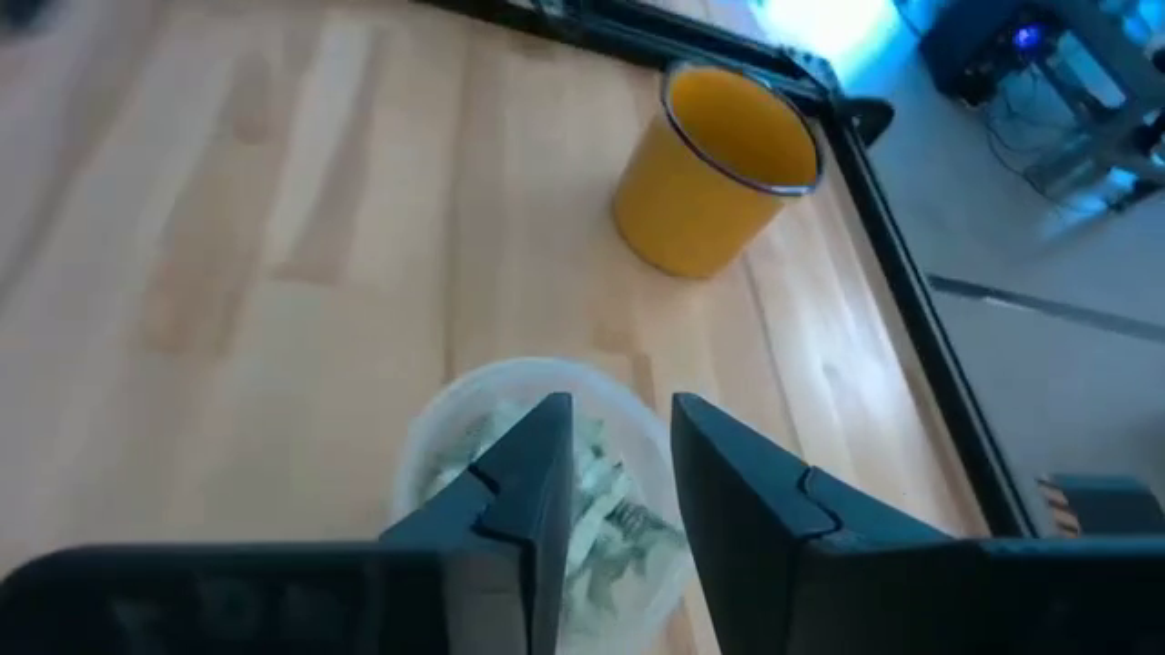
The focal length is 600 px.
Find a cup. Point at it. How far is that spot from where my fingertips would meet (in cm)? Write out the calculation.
Where the fingertips would meet: at (636, 424), depth ~ 10.9 cm
Cup: at (714, 120), depth ~ 38.6 cm
Forward = object depth - fingertip depth = 38.6 - 10.9 = 27.7 cm
Right of the fingertips ~ 7.8 cm
Down from the fingertips ~ -15.0 cm
Total distance = sqrt(forward**2 + right**2 + down**2) = sqrt(27.7**2 + 7.8**2 + (-15.0)**2) = 32.5 cm
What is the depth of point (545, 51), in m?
0.485
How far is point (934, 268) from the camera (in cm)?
209.8
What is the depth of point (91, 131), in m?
0.306
